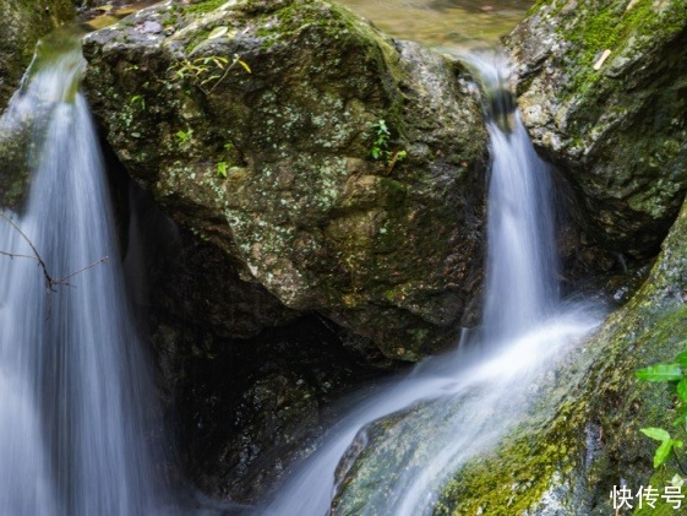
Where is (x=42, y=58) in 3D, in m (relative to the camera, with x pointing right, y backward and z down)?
(-1.83, -4.58, -1.22)

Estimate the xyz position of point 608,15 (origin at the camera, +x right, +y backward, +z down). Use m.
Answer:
(1.49, -4.65, -1.38)

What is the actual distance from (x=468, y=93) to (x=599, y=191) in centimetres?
93

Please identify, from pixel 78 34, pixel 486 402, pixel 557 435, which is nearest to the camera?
pixel 557 435

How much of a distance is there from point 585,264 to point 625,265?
22 cm

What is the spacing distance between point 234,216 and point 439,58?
158cm

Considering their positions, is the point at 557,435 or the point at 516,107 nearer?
the point at 557,435

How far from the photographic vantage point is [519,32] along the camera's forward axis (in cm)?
499

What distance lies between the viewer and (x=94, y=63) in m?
4.16

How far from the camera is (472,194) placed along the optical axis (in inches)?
180

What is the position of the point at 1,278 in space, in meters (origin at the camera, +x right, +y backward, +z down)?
(-1.94, -4.26, 0.12)

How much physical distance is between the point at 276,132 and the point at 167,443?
2.34 m

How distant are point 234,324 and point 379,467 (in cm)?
173

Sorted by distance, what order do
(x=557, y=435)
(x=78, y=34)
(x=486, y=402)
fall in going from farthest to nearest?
(x=78, y=34), (x=486, y=402), (x=557, y=435)

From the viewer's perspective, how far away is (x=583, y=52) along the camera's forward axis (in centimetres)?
462

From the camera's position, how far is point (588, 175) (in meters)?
4.58

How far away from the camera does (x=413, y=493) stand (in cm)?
366

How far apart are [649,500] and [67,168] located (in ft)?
11.0

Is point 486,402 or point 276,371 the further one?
point 276,371

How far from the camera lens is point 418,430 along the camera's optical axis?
4.07 m

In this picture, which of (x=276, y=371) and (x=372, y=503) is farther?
(x=276, y=371)

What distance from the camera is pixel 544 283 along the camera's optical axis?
488 cm

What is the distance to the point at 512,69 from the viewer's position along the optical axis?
491 cm
